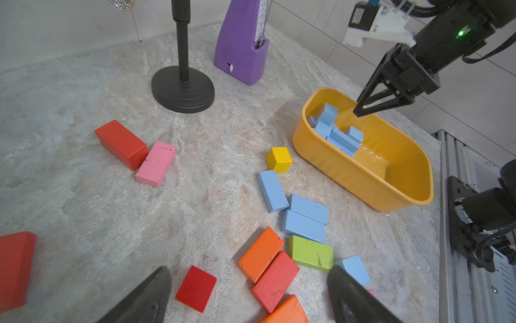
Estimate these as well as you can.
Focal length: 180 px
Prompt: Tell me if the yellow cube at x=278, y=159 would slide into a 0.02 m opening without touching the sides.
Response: No

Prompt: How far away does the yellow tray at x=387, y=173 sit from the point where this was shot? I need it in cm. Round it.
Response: Around 37 cm.

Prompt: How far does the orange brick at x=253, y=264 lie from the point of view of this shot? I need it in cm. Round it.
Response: Close to 20 cm.

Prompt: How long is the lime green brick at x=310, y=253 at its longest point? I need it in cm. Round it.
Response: close to 6 cm

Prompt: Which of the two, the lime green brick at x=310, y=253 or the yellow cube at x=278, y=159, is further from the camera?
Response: The yellow cube is further away.

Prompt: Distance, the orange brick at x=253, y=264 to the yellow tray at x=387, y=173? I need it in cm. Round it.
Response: It comes to 33 cm.

